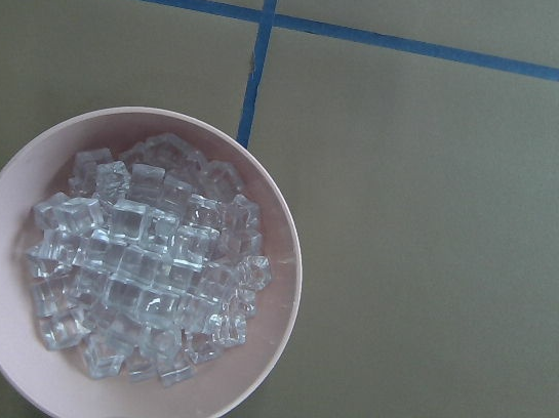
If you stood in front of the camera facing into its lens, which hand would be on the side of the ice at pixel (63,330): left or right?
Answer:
Right.
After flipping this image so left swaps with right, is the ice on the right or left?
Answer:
Right.
